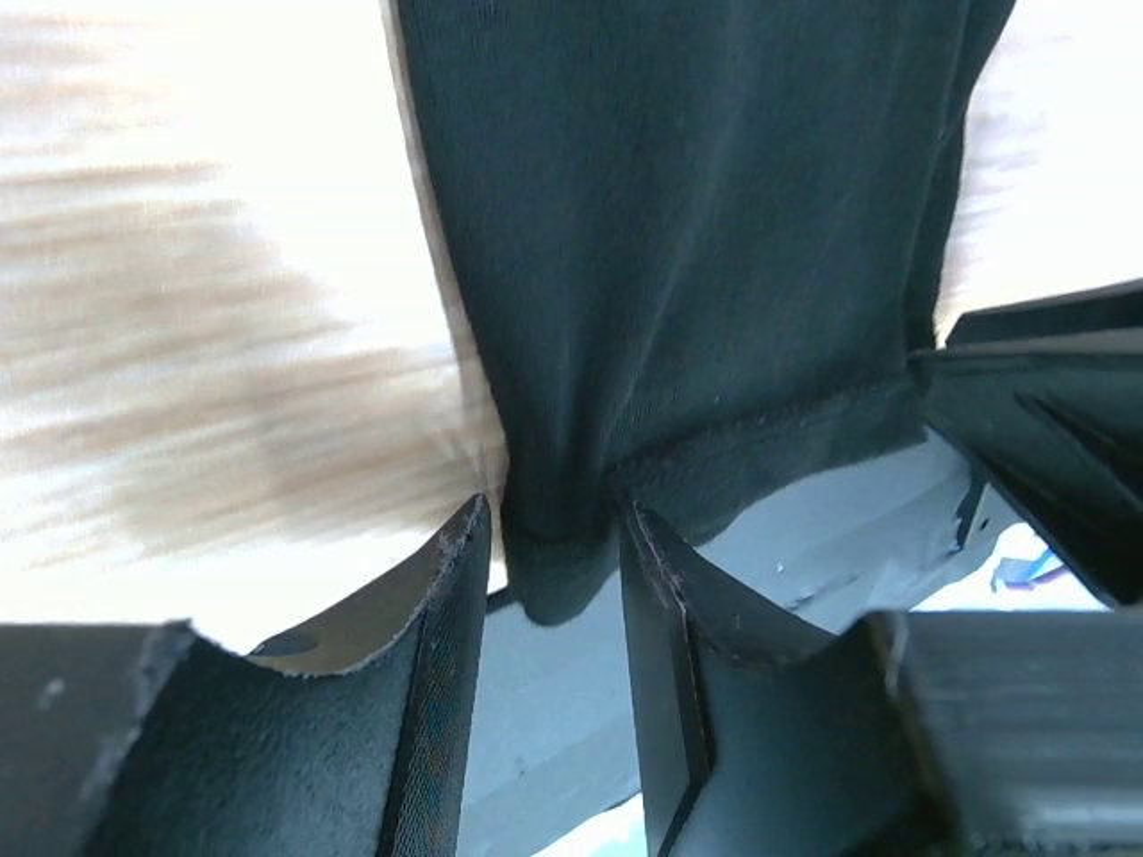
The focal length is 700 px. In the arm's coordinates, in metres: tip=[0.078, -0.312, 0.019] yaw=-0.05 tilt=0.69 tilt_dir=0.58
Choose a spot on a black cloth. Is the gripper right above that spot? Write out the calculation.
Black cloth: pixel (697, 195)
Going straight down, the gripper lands at: (548, 510)
Offset right in the picture ≈ 0.036 m
Offset up in the picture ≈ 0.063 m
Picture right, in the arm's axes = (cos(yaw), sin(yaw)) = (cos(-0.05), sin(-0.05)) = (0.999, -0.050)
Picture up, in the arm's axes = (-sin(yaw), cos(yaw)) = (0.050, 0.999)
Move = offset right × picture right + offset up × picture up = 0.036 × (0.999, -0.050) + 0.063 × (0.050, 0.999) = (0.039, 0.061) m
Target = tip + move = (0.078, -0.312) + (0.039, 0.061) = (0.117, -0.251) m
Length of the move = √(0.039² + 0.061²) = 0.072 m
Lined up (within 0.02 m)? 0.072 ≥ 0.02, so no
